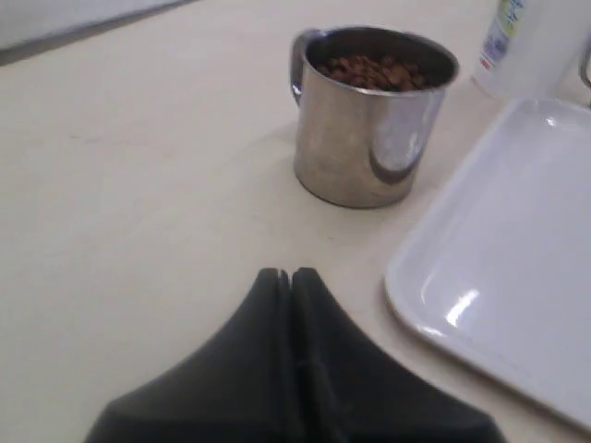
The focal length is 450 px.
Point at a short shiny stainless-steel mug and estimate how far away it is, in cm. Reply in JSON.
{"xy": [362, 137], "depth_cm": 22.9}
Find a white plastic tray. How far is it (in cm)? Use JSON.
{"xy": [489, 279], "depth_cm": 22.6}
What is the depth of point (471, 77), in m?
0.399
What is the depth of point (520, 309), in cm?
21.4
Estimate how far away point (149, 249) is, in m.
0.230
